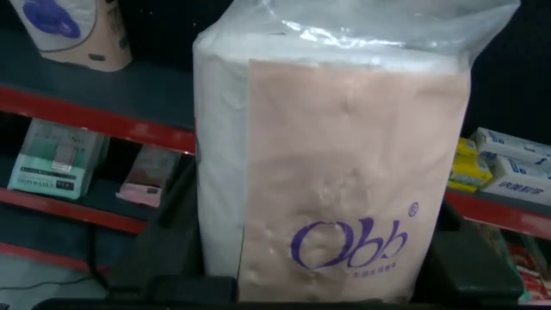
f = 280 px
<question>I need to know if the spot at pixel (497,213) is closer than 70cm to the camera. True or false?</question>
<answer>True</answer>
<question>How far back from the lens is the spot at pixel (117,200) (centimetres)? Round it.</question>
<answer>80cm</answer>
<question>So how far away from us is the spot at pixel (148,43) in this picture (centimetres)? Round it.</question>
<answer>53cm</answer>
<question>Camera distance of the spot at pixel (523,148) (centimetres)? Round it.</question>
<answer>45cm</answer>
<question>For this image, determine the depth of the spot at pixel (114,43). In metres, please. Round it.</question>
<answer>0.48m</answer>
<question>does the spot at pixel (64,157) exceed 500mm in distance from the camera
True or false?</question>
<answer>True</answer>
